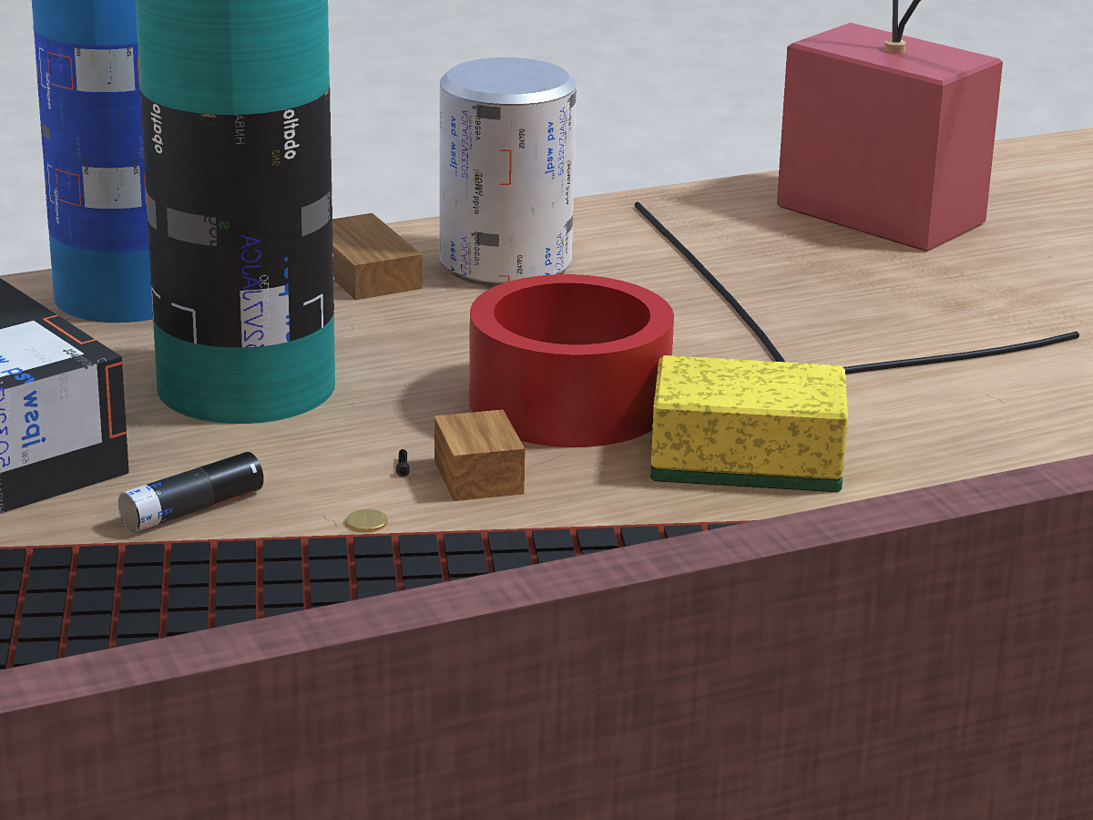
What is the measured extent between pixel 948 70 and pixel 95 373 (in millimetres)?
539

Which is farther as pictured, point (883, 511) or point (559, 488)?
point (559, 488)

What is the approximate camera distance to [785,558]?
67.0 cm

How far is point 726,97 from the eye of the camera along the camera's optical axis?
3.583 metres

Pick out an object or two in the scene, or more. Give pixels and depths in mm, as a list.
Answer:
- can (506,169): 1263 mm
- coin (366,520): 1046 mm

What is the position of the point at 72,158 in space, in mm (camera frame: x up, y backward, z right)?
(128, -1207, -242)

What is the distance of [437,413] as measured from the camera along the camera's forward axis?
3.776ft

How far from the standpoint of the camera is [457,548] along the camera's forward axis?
994mm

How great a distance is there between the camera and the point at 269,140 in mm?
1079

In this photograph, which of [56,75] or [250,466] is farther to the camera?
[56,75]

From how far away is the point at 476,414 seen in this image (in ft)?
3.601

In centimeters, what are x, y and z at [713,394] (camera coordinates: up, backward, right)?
(0.7, -108.4, 7.7)

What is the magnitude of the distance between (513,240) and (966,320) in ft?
0.812

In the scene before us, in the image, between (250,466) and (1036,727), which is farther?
(250,466)

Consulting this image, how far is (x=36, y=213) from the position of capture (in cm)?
308.4

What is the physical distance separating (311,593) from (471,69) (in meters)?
0.423

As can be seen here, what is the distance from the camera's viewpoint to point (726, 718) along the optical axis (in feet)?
2.248

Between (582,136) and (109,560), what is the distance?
2.484 m
